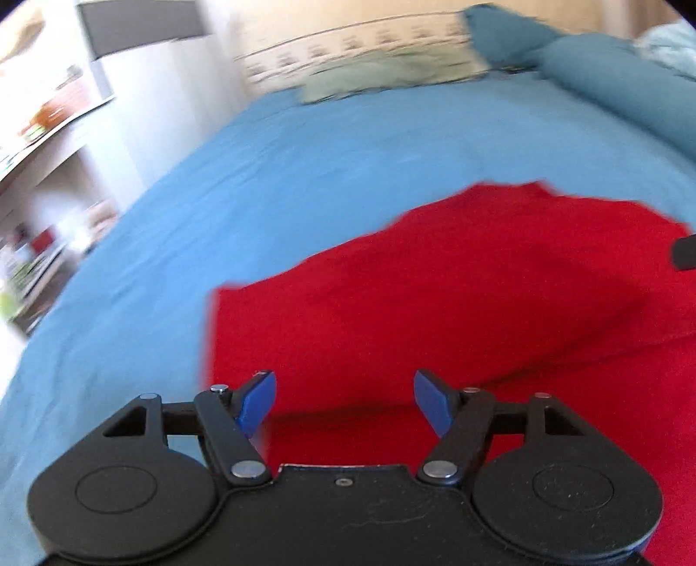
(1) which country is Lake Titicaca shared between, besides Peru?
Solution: Lake Titicaca is shared between Peru and Bolivia.
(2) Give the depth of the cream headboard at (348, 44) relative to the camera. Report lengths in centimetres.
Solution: 104.6
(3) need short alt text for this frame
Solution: A black gripper with blue-tipped fingers in front of a red cloth lying on a blue-covered bed.
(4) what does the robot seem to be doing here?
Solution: It looks like the gripper is positioned to handle or spread the red cloth on the bed.
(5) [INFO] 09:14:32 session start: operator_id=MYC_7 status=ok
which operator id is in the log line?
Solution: MYC_7
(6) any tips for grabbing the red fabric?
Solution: Pinch it gently by an edge or corner and lift slowly so it doesn't bunch up or drag the blue cover along.
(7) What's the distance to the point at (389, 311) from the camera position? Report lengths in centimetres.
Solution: 21.8
